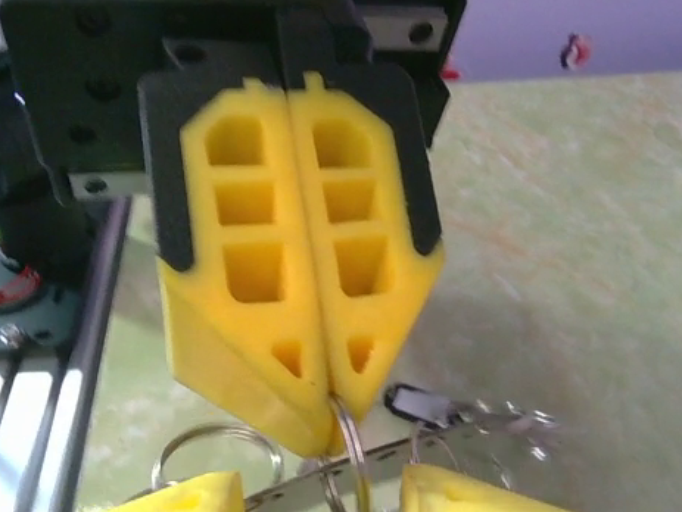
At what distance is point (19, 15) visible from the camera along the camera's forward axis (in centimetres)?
10.5

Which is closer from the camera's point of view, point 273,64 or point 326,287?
point 326,287

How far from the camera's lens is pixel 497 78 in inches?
28.56

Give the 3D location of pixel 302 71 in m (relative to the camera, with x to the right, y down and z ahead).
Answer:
(-0.007, -0.035, 0.111)

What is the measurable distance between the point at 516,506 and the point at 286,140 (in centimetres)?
6.9

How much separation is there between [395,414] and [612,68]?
60.9cm

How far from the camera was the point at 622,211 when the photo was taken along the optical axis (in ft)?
1.528

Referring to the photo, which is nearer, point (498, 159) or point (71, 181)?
point (71, 181)

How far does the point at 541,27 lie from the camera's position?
689 millimetres

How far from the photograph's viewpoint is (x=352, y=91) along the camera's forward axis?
0.112 meters

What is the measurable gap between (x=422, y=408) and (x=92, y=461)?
0.598 ft

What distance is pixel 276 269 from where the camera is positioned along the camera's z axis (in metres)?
0.100

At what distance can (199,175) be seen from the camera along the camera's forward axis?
9.7cm

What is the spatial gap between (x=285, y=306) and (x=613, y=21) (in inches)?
29.24

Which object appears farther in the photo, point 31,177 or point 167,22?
point 31,177

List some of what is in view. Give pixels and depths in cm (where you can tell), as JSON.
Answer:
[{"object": "dark key", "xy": [422, 402], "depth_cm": 32.6}, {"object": "thin metal keyring", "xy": [346, 459]}]

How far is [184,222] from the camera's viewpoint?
94 mm

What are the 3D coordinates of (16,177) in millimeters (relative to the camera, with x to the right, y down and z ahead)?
(-186, -45, 320)
